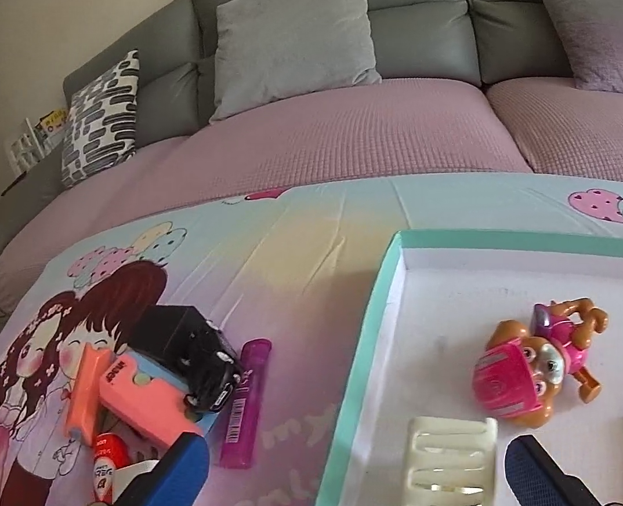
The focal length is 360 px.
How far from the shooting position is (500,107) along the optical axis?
0.596 meters

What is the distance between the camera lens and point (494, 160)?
37.1 centimetres

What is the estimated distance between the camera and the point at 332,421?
0.166 metres

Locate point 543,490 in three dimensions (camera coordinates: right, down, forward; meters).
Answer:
(0.059, 0.058, 0.061)

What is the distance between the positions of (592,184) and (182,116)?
1069 mm

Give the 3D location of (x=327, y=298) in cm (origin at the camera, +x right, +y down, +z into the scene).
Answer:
(1.0, 3.0, 23.3)

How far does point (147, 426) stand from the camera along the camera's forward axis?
159 mm

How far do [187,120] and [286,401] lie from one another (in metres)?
1.052

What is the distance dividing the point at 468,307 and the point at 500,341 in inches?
2.27

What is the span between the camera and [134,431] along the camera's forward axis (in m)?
0.198

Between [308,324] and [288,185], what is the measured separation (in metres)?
0.238

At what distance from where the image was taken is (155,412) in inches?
6.44

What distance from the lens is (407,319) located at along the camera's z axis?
197 millimetres

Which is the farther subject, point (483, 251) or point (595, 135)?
point (595, 135)

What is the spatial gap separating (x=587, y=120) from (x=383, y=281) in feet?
1.495

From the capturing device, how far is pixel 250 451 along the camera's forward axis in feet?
0.533

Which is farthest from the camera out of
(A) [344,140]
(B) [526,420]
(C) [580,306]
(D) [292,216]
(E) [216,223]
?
(A) [344,140]

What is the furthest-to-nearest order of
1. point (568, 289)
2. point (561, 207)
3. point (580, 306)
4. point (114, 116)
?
point (114, 116) → point (561, 207) → point (568, 289) → point (580, 306)

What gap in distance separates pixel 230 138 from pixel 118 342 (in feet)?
1.550

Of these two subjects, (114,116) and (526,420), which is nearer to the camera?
(526,420)

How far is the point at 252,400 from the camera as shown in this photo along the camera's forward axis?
18.3cm

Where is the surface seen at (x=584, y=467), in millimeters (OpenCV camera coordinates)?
(118, 87, 99)

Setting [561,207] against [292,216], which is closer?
[561,207]
